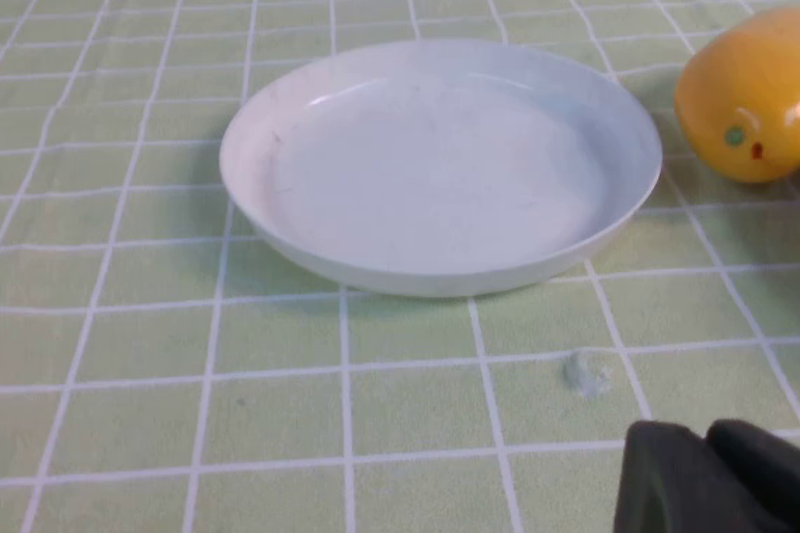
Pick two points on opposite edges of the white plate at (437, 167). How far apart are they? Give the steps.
Real size ≈ 17.8 cm
Opposite edges: (224, 181), (661, 154)
Size in the image = √((661 − 224)² + (181 − 154)²) = 438 px
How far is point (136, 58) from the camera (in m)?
0.484
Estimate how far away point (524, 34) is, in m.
0.479
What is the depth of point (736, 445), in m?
0.102
